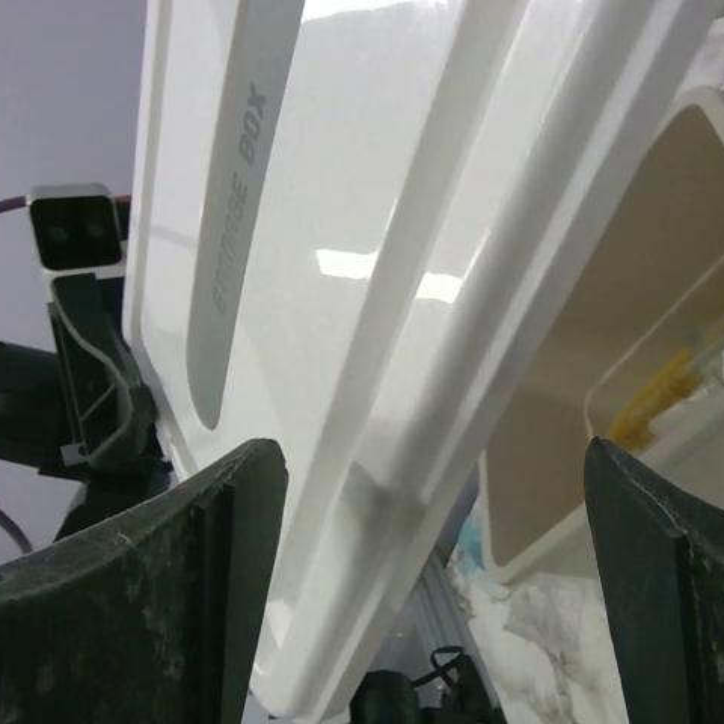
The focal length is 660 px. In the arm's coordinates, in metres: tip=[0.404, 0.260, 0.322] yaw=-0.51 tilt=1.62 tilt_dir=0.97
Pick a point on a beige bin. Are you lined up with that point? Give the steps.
Beige bin: pixel (721, 302)
Spot straight below the gripper: (432, 449)
Gap right in the image ≈ -0.071 m (measured in the arm's xy plane; from this camera angle, the point appears right of the landing spot)
Gap up in the image ≈ 0.296 m
Image right, in the arm's axes = (cos(yaw), sin(yaw)) = (cos(-0.51), sin(-0.51)) = (0.873, -0.488)
Image up, in the arm's axes = (-sin(yaw), cos(yaw)) = (0.488, 0.873)
Move = gap right × image right + gap up × image up = -0.071 × (0.873, -0.488) + 0.296 × (0.488, 0.873) = (0.082, 0.293) m
Goal = tip + move = (0.404, 0.260) + (0.082, 0.293) = (0.486, 0.553) m
Distance to move = √(0.082² + 0.293²) = 0.304 m
Lined up (within 0.02 m)? 0.304 ≥ 0.02, so no
